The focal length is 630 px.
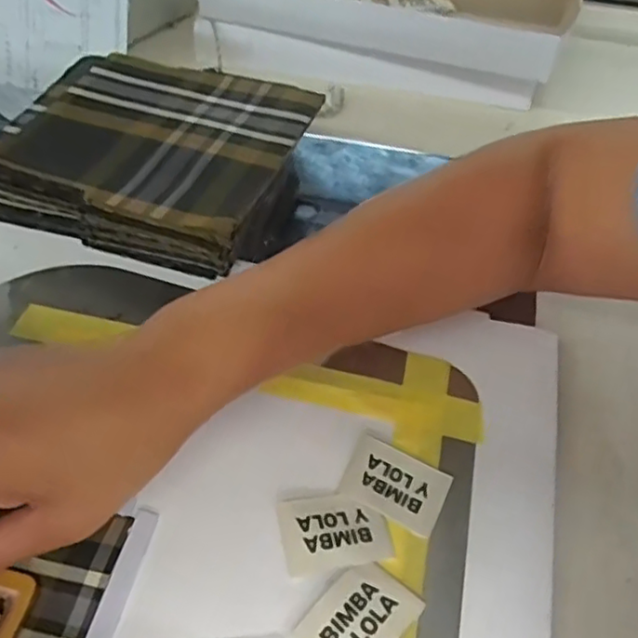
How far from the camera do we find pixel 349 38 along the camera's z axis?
0.530 m

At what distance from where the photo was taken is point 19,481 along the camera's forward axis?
0.737 feet

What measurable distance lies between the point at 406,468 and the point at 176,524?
11.4cm

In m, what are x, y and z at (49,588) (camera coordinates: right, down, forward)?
(-0.117, 0.117, 0.272)

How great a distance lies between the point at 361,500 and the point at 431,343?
106 millimetres

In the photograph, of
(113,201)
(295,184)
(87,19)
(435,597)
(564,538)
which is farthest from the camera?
(87,19)

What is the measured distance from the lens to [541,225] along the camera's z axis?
31.8 cm

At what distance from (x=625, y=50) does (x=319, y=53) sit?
0.312 metres

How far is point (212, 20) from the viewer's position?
0.557 m

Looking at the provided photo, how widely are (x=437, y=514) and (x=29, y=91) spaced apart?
1.566ft

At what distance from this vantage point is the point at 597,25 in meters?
0.651

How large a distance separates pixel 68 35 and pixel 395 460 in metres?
0.431

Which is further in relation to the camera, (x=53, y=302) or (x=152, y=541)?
(x=53, y=302)

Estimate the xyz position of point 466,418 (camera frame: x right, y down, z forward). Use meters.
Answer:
(0.077, 0.052, 0.329)

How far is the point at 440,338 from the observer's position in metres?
0.363

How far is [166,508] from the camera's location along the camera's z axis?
0.973 feet

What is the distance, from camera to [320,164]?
46.3 cm

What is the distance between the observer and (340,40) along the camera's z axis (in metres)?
0.536

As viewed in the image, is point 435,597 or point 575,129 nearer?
point 435,597

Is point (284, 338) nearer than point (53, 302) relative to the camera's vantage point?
Yes

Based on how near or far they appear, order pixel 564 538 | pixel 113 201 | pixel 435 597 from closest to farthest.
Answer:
pixel 435 597
pixel 564 538
pixel 113 201

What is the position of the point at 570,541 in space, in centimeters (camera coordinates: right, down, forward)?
(12.6, 11.2, 31.4)

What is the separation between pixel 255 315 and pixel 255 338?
0.011 m
